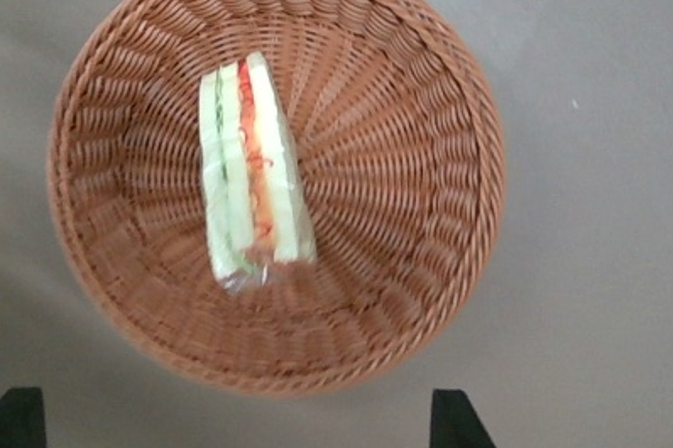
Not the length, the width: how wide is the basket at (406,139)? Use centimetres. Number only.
28.9
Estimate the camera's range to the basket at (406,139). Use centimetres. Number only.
44.7
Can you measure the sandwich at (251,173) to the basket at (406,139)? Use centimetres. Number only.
12.7
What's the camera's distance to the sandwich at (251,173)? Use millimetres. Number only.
376
